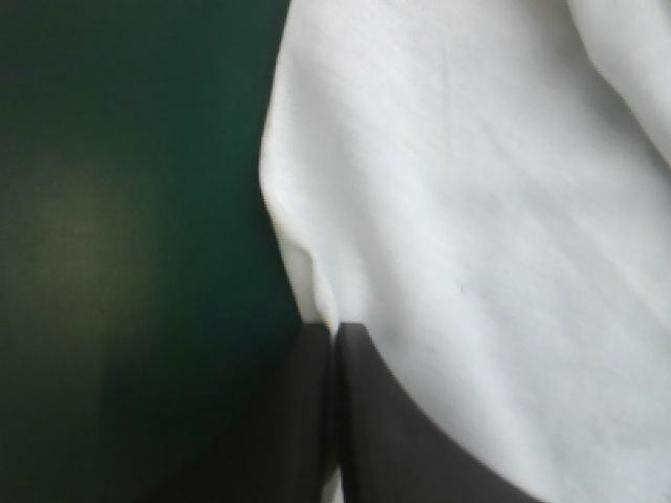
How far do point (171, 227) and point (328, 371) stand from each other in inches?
1.85

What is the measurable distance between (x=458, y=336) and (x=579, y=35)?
76 mm

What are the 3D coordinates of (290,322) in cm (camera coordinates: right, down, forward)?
(-0.9, 2.2, 12.0)

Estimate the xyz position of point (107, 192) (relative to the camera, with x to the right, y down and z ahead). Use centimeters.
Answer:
(-4.9, -0.7, 11.4)

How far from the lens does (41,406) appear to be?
117 mm

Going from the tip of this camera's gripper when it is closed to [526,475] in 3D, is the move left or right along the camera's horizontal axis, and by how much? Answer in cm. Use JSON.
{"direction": "right", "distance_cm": 4.5}

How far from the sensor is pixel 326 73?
0.383 ft

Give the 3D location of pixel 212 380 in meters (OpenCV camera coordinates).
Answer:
(-0.027, 0.036, 0.120)

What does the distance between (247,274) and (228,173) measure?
23 mm

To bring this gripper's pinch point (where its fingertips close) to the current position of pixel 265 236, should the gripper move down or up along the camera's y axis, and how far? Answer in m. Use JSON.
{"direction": "up", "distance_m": 0.029}

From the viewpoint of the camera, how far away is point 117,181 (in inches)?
4.49

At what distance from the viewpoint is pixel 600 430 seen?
0.413 ft

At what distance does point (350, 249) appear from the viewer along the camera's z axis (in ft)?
0.390

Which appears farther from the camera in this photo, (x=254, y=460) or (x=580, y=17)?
(x=580, y=17)

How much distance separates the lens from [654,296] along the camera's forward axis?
12.5 centimetres

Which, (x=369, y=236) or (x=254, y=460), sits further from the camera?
(x=369, y=236)

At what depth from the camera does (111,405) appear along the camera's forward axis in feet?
0.387

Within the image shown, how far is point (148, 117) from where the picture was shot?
0.113 meters

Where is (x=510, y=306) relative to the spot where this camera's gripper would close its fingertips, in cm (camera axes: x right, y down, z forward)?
(4.1, -1.2, 0.3)

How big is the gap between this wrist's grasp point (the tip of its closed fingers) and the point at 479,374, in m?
0.033

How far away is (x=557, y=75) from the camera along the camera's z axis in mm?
122

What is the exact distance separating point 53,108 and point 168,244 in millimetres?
37

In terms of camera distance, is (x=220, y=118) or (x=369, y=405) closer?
(x=369, y=405)

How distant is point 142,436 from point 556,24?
0.440 ft

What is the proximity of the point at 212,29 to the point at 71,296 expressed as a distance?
0.066 meters
